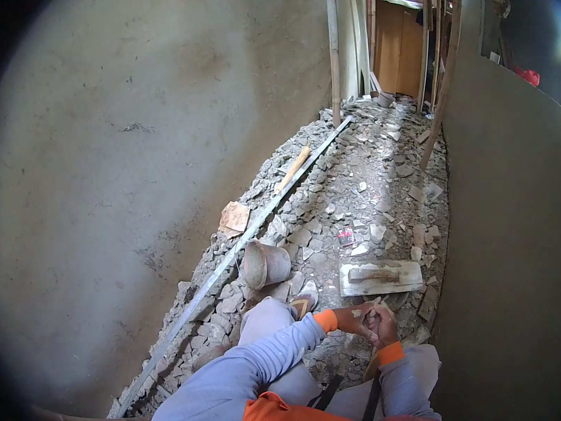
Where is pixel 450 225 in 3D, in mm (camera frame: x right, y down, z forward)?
(1090, 92, 1071)

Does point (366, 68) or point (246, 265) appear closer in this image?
point (246, 265)

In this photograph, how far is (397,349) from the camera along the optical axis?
36.8cm

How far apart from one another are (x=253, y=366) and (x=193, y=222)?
0.83 metres

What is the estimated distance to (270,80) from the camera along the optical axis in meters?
1.18

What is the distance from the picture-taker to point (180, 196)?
0.91 metres

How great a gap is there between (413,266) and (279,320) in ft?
2.40

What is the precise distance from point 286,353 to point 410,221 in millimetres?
1138

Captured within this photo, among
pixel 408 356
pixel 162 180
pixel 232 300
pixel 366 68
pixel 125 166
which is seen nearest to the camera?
pixel 408 356

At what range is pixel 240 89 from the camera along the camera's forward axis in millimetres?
999

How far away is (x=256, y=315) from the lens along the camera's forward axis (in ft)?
1.56

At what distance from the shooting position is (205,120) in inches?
35.01

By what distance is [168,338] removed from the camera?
81.9 centimetres

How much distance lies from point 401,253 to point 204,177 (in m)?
1.12

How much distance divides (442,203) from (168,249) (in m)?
1.74

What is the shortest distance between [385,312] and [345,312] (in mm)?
97

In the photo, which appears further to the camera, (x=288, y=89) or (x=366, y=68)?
(x=366, y=68)

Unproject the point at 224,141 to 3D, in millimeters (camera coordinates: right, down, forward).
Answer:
(-291, -346, 1030)

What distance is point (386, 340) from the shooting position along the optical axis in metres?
0.39

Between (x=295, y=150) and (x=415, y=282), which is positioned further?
(x=295, y=150)

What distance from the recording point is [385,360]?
1.220ft

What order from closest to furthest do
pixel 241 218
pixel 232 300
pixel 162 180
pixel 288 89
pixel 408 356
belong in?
1. pixel 408 356
2. pixel 162 180
3. pixel 232 300
4. pixel 241 218
5. pixel 288 89

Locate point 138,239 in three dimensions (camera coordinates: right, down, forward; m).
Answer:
(-0.598, 0.114, 0.754)
